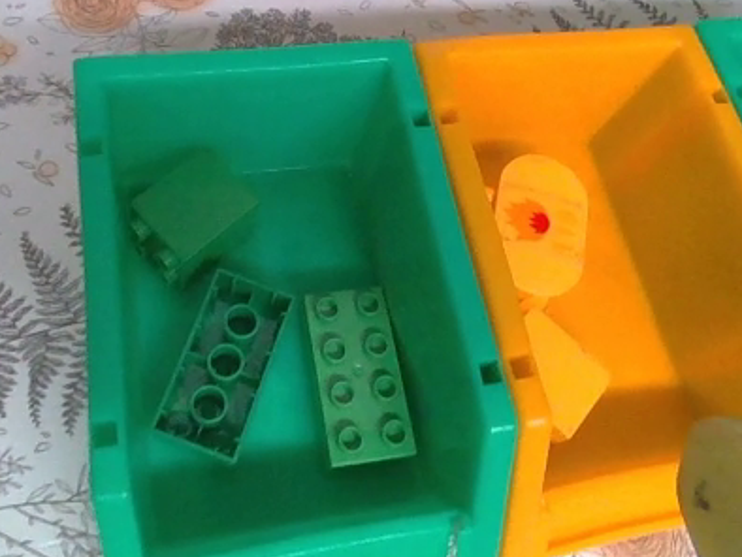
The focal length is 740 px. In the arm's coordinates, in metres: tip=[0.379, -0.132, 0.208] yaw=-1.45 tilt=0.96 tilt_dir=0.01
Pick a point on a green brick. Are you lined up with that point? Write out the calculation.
Green brick: pixel (364, 411)
Going straight down, the gripper lands at: (234, 539)
Gap right in the picture ≈ 0.047 m
Gap up in the picture ≈ 0.044 m
Picture right, in the arm's axes = (cos(yaw), sin(yaw)) = (cos(-1.45), sin(-1.45)) = (0.121, -0.993)
Picture up, in the arm's axes = (-sin(yaw), cos(yaw)) = (0.993, 0.121)
Move = gap right · picture right + gap up · picture up = 0.047 · (0.121, -0.993) + 0.044 · (0.993, 0.121) = (0.049, -0.041) m
New position = tip + move = (0.379, -0.132) + (0.049, -0.041) = (0.428, -0.173) m
Distance to move = √(0.049² + (-0.041)²) = 0.064 m
Lined up (within 0.02 m)? 0.064 ≥ 0.02, so no
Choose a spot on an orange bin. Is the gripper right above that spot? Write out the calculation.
Orange bin: pixel (699, 302)
Going straight down, the gripper lands at: (234, 539)
Gap right in the picture ≈ 0.183 m
Gap up in the picture ≈ 0.087 m
Picture right, in the arm's axes = (cos(yaw), sin(yaw)) = (cos(-1.45), sin(-1.45)) = (0.121, -0.993)
Picture up, in the arm's axes = (-sin(yaw), cos(yaw)) = (0.993, 0.121)
Move = gap right · picture right + gap up · picture up = 0.183 · (0.121, -0.993) + 0.087 · (0.993, 0.121) = (0.109, -0.171) m
New position = tip + move = (0.379, -0.132) + (0.109, -0.171) = (0.488, -0.303) m
Distance to move = √(0.109² + (-0.171)²) = 0.203 m
Lined up (within 0.02 m)? 0.203 ≥ 0.02, so no
